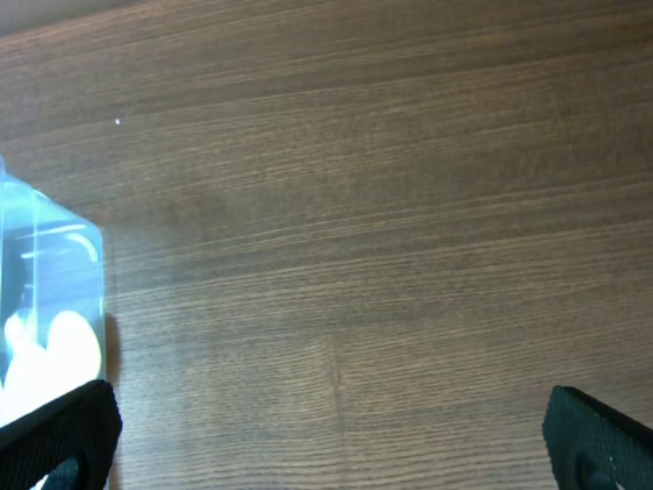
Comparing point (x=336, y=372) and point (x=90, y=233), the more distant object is point (x=90, y=233).
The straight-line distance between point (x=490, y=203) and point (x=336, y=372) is 5.4 inches.
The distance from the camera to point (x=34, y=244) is 12.0 inches.
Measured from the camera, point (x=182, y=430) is 10.3 inches away.
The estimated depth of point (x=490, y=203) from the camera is 10.6 inches.
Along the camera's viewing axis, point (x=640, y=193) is 10.2 inches out.
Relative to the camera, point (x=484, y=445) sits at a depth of 9.4 inches.
